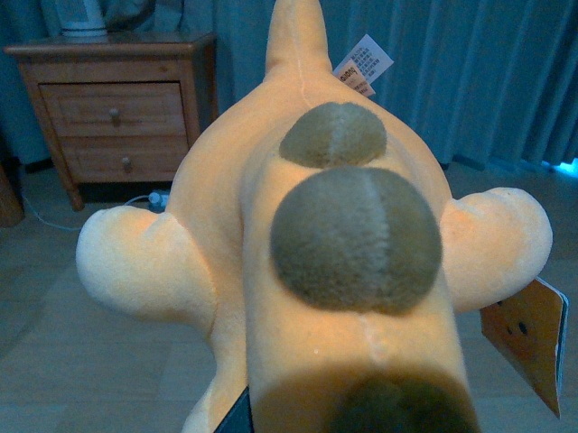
(1) Could you tell me how far apart the spot at (175,287) and the spot at (229,238) really are (centimetres)? Roughly is fine. Answer in a sentence.
Solution: A string stretched from the spot at (175,287) to the spot at (229,238) would measure 3cm.
(2) Please give distance of the spot at (171,132) from the spot at (130,400). (in centimetres) Roughly is fine. Answer in a sentence.
Solution: Measured in 3D, the distance from the spot at (171,132) to the spot at (130,400) is 72cm.
(3) How much depth separates the spot at (175,287) from the spot at (130,400) (centimetres)? Roughly is fine. Answer in a sentence.
Solution: The depth gap between the spot at (175,287) and the farther spot at (130,400) is 52cm.
(4) How far into the scene is the spot at (171,132), counting from the camera (centimetres)? Roughly is fine. Tell me briefly.
Solution: The depth of the spot at (171,132) is 105cm.
(5) Measured from the camera, is the spot at (32,92) farther than the spot at (471,233)?
Solution: Yes
(6) For my depth test, please say which of the spot at (114,414) and the spot at (229,238) is the farther object. Answer in a sentence.
Solution: Out of the spot at (114,414) and the spot at (229,238), the one further from the camera is the spot at (114,414).
(7) Work out how far the spot at (32,92) is from the spot at (114,414). (in centimetres) Roughly is fine. Answer in a sentence.
Solution: The 3D distance between the spot at (32,92) and the spot at (114,414) comes to 85cm.
